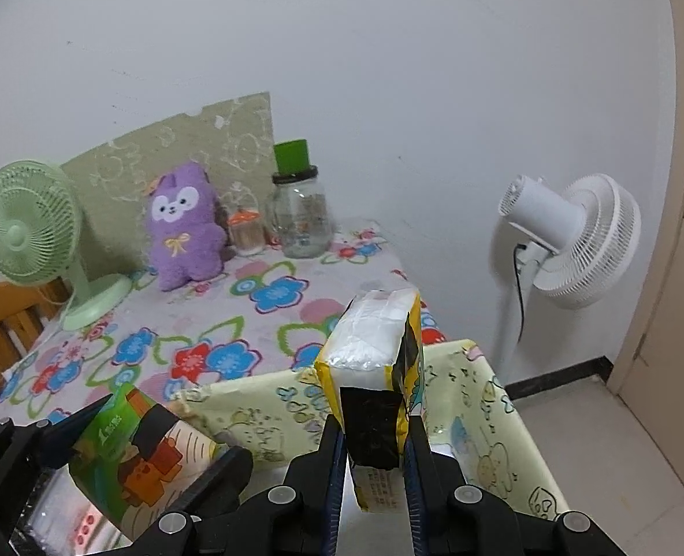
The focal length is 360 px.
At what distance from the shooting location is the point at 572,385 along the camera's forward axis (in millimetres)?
1082

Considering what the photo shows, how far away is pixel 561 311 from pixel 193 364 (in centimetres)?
95.5

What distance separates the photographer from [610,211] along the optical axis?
0.474m

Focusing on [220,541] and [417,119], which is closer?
[220,541]

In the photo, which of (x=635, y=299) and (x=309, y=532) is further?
(x=635, y=299)

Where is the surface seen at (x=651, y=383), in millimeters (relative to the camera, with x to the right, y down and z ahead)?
(1019, 301, 806)

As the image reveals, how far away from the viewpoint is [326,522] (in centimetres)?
6.6

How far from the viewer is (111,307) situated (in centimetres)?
54.4

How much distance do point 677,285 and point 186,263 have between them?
47.92 inches

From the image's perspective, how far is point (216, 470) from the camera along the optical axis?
104mm

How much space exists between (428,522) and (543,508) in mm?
94

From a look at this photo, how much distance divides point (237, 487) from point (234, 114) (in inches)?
24.50

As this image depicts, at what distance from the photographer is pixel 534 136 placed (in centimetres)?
65.5

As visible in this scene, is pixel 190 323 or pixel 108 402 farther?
pixel 190 323

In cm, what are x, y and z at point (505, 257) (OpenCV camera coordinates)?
(38.6, -5.9, 78.7)

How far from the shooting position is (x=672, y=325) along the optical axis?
715 mm

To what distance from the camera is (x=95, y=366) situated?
0.400 meters
